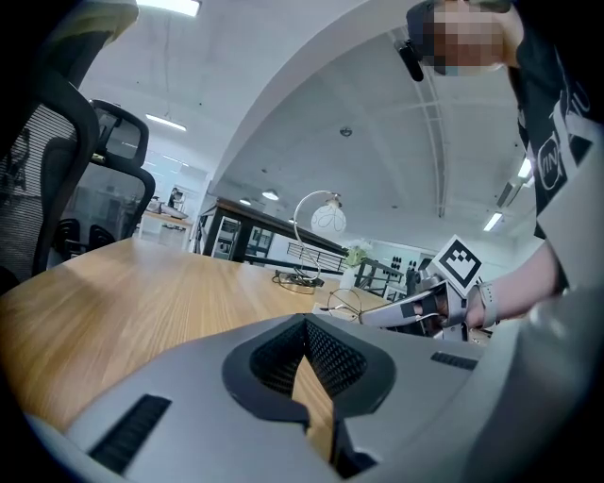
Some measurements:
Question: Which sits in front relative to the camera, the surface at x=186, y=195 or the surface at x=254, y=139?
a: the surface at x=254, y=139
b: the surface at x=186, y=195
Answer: a

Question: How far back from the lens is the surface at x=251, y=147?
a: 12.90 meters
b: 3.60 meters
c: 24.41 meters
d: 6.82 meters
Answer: b

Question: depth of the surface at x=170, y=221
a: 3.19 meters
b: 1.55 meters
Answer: b

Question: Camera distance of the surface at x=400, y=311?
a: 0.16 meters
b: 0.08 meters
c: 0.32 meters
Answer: a

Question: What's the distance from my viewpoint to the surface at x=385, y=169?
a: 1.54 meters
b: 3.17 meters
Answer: b

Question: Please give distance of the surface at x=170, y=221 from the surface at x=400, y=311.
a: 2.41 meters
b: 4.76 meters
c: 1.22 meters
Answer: a

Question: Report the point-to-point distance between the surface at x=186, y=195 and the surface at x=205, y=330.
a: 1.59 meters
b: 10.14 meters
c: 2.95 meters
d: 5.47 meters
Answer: d

